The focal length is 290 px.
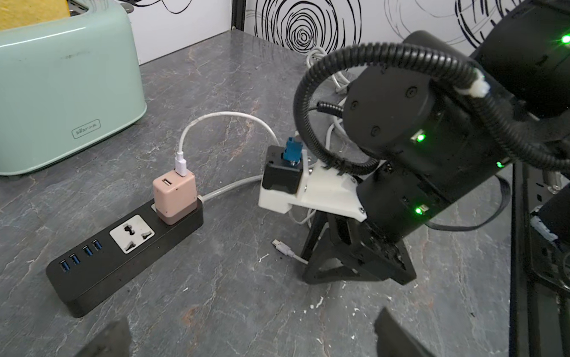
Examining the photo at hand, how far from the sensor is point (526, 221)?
444mm

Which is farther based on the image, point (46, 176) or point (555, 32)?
point (46, 176)

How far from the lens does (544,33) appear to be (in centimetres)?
19.0

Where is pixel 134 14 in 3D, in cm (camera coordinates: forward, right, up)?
(56.2, -31.9, 32.3)

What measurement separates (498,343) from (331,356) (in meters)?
0.177

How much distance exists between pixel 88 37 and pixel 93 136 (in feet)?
0.407

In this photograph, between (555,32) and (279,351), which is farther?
(279,351)

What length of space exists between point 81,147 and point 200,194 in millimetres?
179

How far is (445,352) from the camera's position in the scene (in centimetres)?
30.6

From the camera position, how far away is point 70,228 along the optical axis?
0.306 metres

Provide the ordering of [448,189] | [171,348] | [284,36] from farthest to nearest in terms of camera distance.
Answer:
[284,36], [171,348], [448,189]

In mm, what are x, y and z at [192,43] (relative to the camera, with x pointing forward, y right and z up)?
(729, -249, 336)

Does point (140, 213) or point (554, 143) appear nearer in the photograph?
point (554, 143)

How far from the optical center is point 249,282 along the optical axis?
0.309 m

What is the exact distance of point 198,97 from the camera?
0.537m

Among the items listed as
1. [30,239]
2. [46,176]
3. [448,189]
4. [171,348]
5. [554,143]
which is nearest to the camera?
[554,143]

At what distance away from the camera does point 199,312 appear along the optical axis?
0.278m

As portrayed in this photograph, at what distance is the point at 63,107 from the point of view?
1.058 feet

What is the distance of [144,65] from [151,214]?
0.418 m

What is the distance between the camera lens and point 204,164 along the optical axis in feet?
1.363

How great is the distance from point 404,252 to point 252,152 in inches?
10.39

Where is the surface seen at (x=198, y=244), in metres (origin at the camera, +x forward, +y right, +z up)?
(0.328, -0.102, -0.072)

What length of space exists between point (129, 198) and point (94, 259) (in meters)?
0.106
